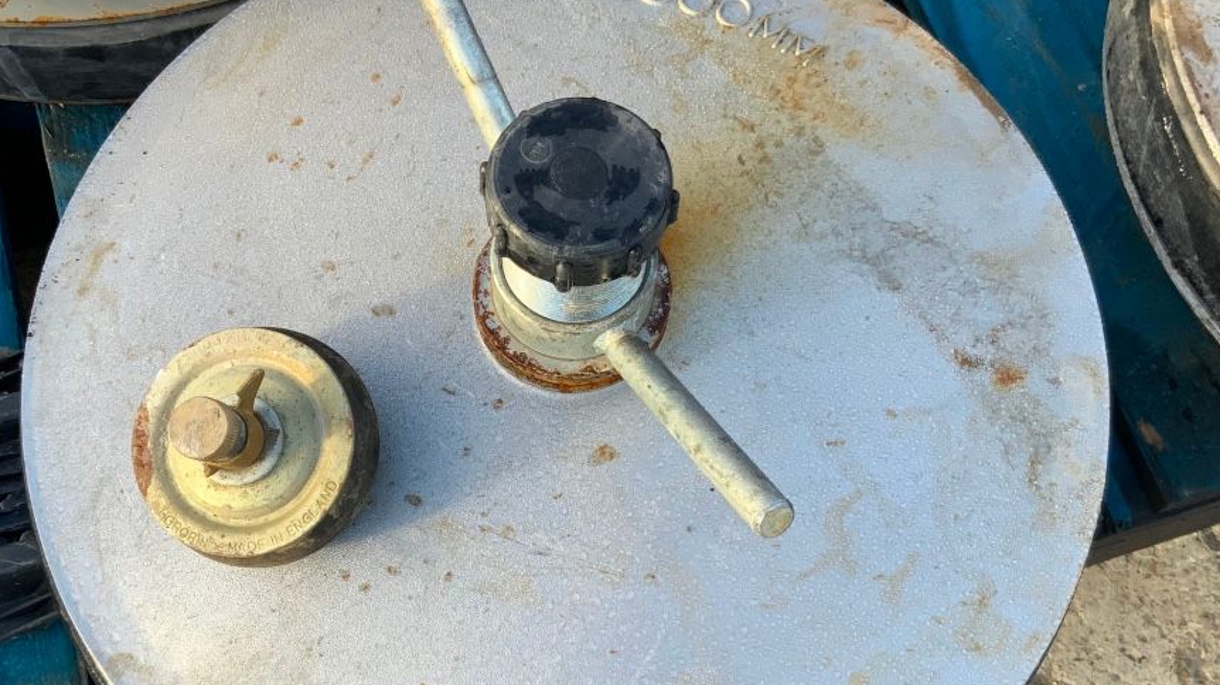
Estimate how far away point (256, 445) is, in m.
0.527
